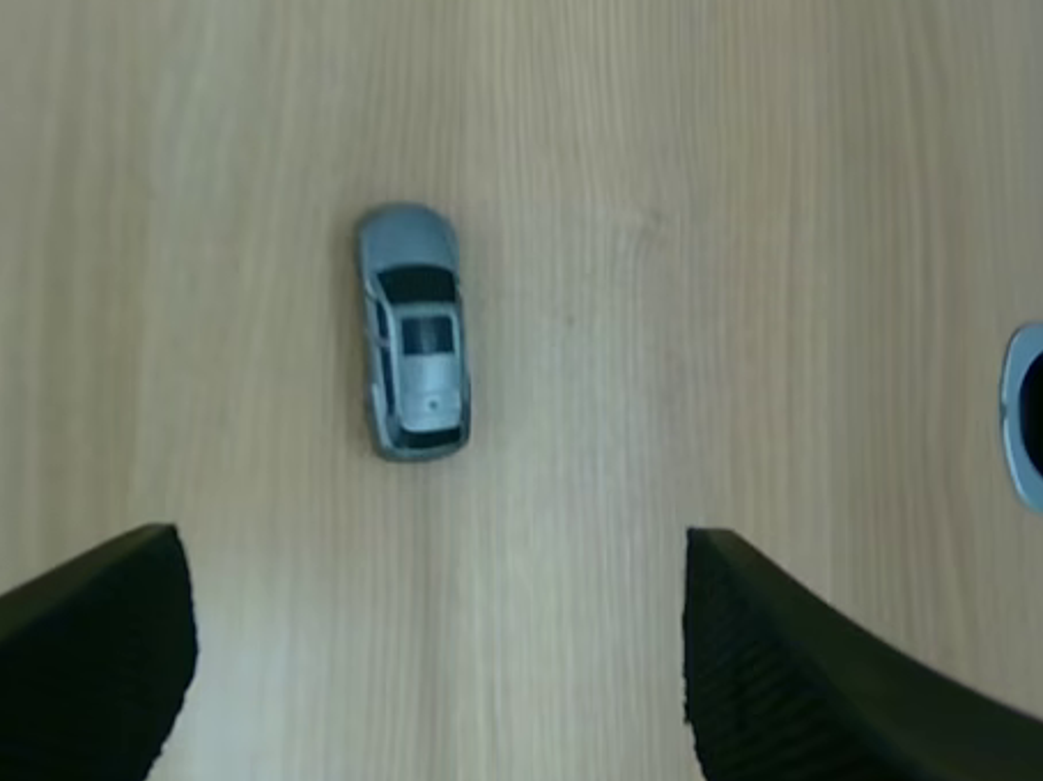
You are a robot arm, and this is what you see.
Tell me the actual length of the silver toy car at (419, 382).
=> It comes to about 6.6 cm.
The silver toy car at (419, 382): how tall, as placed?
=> Its top is 2.2 cm up.
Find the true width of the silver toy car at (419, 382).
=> I'd put it at 2.4 cm.
